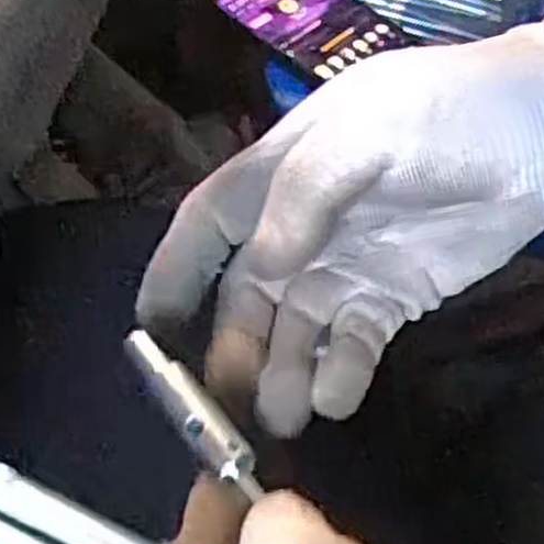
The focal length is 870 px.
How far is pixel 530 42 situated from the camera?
0.255m

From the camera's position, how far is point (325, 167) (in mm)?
236

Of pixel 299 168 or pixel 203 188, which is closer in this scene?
pixel 299 168

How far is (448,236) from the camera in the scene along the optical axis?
266mm

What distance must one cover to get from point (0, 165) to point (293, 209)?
10.8 cm

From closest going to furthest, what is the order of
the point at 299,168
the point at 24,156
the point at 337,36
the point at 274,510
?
1. the point at 274,510
2. the point at 299,168
3. the point at 24,156
4. the point at 337,36

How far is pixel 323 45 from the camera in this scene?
534mm

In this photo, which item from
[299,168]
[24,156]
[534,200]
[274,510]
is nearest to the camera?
[274,510]

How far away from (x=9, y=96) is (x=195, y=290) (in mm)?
92

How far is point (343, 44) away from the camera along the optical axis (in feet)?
1.753

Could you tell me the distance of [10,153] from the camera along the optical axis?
286 mm

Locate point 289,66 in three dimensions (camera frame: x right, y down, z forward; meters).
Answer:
(0.011, -0.126, 0.528)

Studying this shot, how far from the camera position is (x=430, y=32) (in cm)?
78.8

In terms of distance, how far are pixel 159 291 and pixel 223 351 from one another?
0.093 feet

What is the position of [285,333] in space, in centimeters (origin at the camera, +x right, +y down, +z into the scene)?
(0.4, 1.8, 26.3)

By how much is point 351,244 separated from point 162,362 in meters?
0.072

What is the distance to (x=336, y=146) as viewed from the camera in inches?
9.40

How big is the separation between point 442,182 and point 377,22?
33.2cm

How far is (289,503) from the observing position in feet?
0.675

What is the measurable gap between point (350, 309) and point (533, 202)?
0.064 metres

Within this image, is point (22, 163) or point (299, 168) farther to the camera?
point (22, 163)

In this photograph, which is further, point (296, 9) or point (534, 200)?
point (296, 9)

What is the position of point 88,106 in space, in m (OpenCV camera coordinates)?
(-0.066, -0.060, 0.310)
